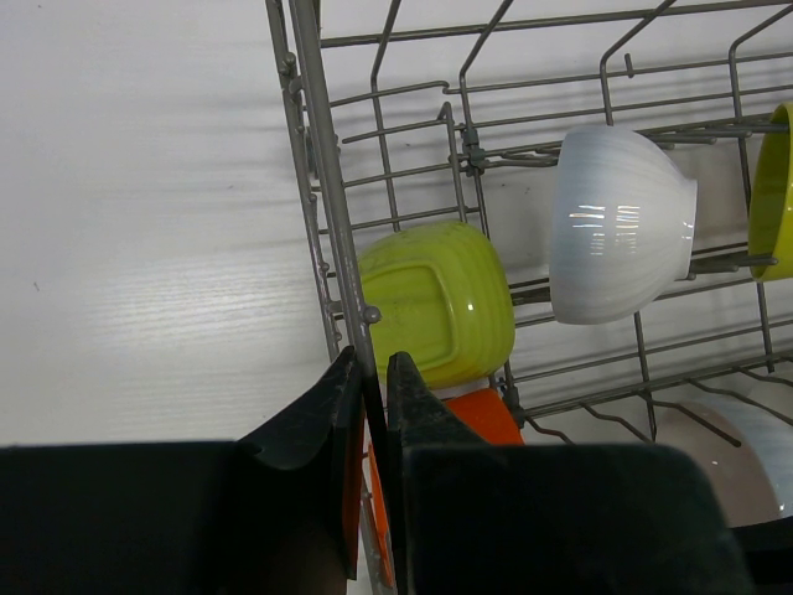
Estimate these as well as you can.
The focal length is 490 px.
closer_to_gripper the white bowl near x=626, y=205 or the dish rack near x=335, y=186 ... dish rack
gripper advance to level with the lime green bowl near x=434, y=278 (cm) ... 9.4
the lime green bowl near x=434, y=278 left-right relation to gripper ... right
